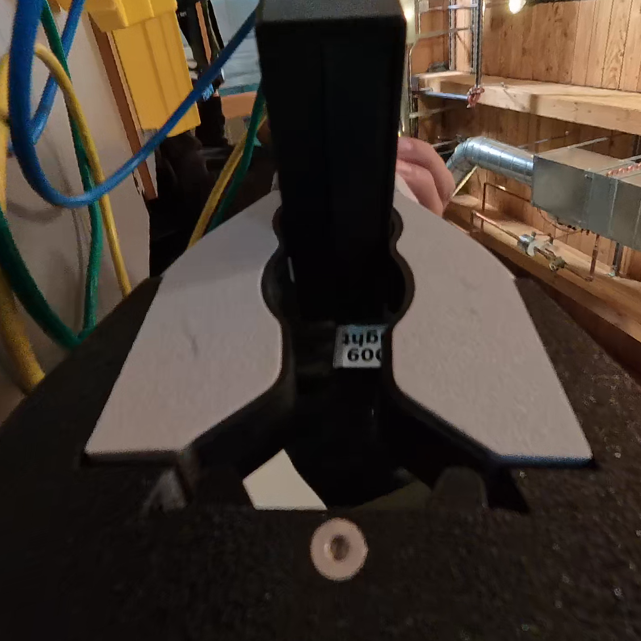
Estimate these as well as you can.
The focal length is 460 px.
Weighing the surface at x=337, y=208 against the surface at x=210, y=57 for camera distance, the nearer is the surface at x=337, y=208.
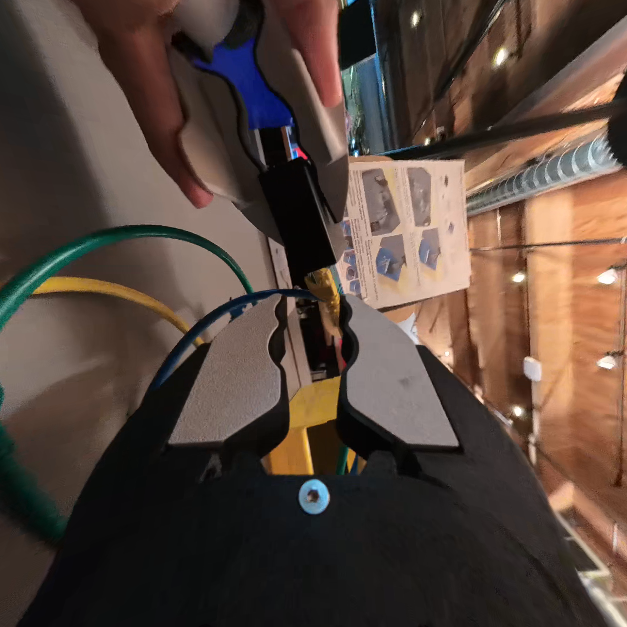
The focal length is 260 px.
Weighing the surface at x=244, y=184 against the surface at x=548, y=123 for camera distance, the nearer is the surface at x=244, y=184.
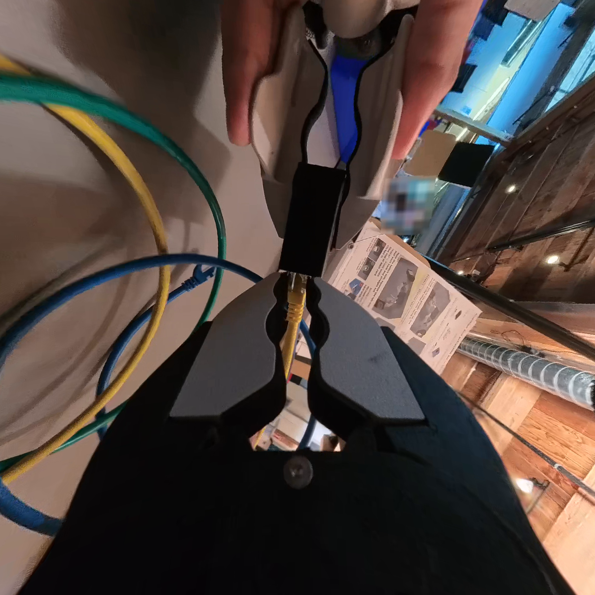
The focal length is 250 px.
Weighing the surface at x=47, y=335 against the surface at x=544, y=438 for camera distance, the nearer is the surface at x=47, y=335.
